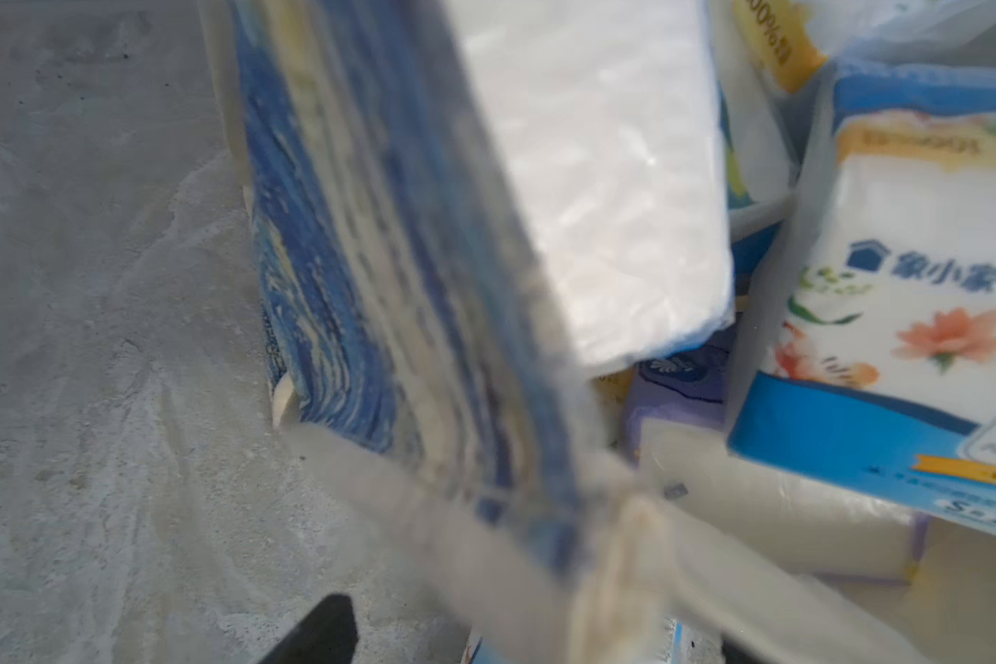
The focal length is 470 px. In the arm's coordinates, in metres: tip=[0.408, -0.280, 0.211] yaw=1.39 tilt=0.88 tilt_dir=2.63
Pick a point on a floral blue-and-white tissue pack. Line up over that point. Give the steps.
Floral blue-and-white tissue pack: at (986, 321)
Spot straight below the gripper: (413, 558)
Gap right in the image ≈ 0.066 m
Gap up in the image ≈ 0.048 m
Image right, in the arm's axes = (cos(yaw), sin(yaw)) = (cos(1.39), sin(1.39)) = (0.180, 0.984)
Image up, in the arm's axes = (-sin(yaw), cos(yaw)) = (-0.984, 0.180)
Move = gap right × image right + gap up × image up = 0.066 × (0.180, 0.984) + 0.048 × (-0.984, 0.180) = (-0.035, 0.074) m
Target = tip + move = (0.408, -0.280) + (-0.035, 0.074) = (0.373, -0.206) m
Length of the move = √((-0.035)² + 0.074²) = 0.082 m
Lined up already (within 0.02 m)? 0.082 ≥ 0.02, so no
